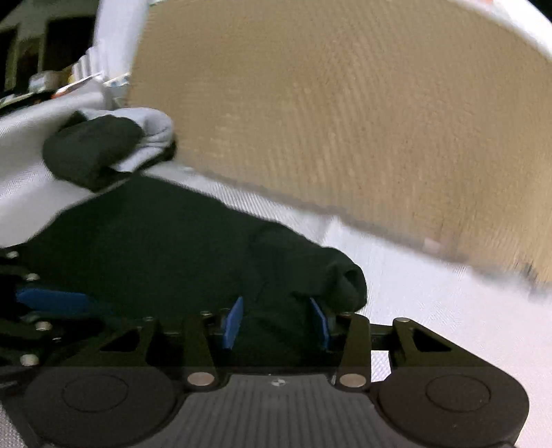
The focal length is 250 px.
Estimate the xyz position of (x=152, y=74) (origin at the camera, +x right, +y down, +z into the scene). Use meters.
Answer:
(-0.265, -0.359, 0.417)

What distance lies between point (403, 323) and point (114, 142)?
41.1 cm

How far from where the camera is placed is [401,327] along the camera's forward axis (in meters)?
0.080

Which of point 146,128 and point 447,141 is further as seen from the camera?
point 146,128

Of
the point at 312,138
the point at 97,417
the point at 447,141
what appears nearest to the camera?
the point at 97,417

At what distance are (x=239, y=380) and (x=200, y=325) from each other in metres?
0.030

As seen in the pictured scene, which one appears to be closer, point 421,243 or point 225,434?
point 225,434

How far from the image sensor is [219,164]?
391 millimetres

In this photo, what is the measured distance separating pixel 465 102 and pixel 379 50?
0.424 ft

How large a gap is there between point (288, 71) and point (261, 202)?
0.653ft

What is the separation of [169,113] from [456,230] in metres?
0.518

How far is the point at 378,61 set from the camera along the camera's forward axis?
0.255m

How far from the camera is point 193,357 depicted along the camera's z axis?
6.0 centimetres

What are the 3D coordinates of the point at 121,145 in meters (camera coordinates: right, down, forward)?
(-0.237, -0.149, 0.322)

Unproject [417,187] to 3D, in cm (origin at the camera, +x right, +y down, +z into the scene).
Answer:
(17.5, -6.9, 28.4)

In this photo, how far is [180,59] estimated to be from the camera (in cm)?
38.0

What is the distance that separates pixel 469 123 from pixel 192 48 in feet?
1.545

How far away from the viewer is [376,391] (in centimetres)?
4.8

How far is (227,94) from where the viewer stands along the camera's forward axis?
1.188 feet

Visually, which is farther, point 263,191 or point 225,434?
point 263,191

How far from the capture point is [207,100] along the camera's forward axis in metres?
0.381

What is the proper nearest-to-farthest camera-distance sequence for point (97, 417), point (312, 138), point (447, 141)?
point (97, 417)
point (447, 141)
point (312, 138)

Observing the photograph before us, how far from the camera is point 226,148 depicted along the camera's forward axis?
38.6 cm
